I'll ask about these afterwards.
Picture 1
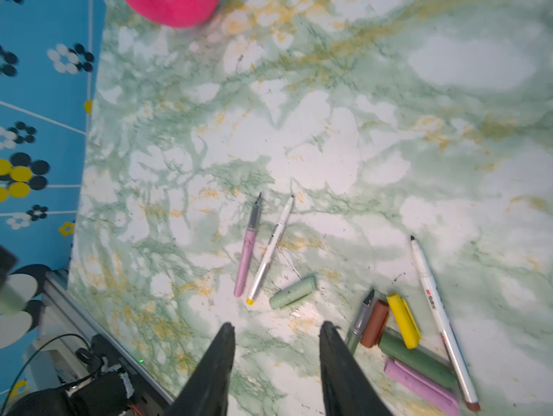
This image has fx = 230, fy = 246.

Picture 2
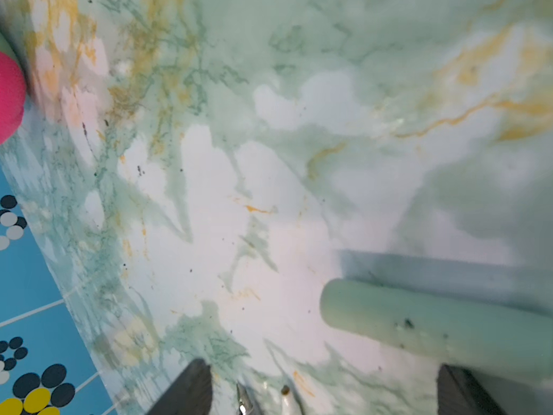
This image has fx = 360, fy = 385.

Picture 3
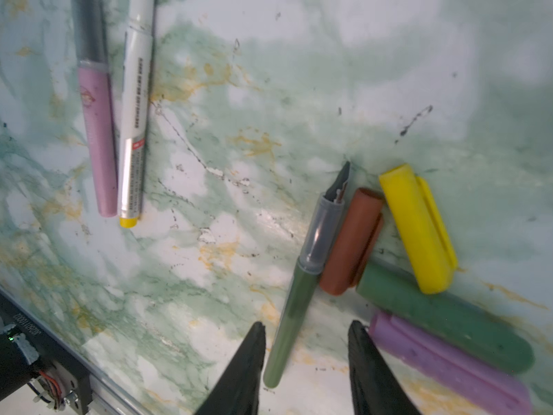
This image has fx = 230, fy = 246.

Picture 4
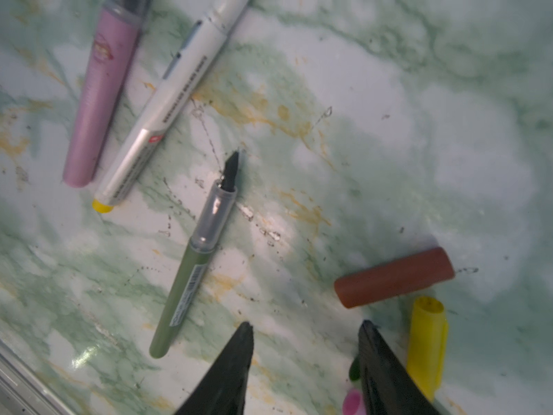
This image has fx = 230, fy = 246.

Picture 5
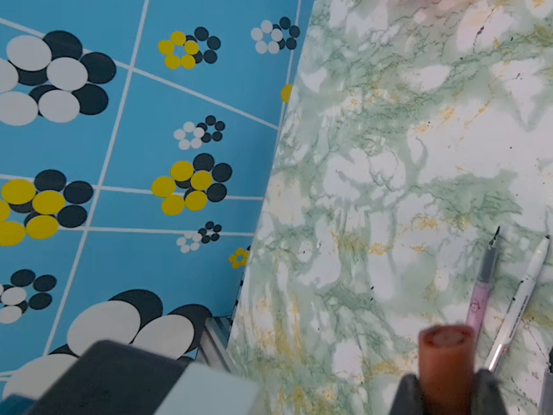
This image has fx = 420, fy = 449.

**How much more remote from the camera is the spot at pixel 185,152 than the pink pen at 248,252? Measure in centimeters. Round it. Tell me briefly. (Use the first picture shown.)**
Something like 5 cm.

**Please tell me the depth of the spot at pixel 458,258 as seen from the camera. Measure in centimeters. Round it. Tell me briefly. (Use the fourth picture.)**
About 8 cm from the camera.

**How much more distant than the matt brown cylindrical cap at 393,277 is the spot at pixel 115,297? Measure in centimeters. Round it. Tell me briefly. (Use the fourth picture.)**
Around 7 cm, I think.

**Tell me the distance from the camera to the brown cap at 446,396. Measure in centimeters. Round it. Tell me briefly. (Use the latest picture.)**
Somewhere near 8 cm.

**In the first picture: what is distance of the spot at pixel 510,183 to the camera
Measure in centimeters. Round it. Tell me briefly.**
I'd say 18 cm.

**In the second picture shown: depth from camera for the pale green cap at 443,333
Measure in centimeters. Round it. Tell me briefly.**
The depth is 8 cm.

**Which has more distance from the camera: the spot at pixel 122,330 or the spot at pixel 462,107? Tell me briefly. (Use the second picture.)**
That would be the spot at pixel 122,330.

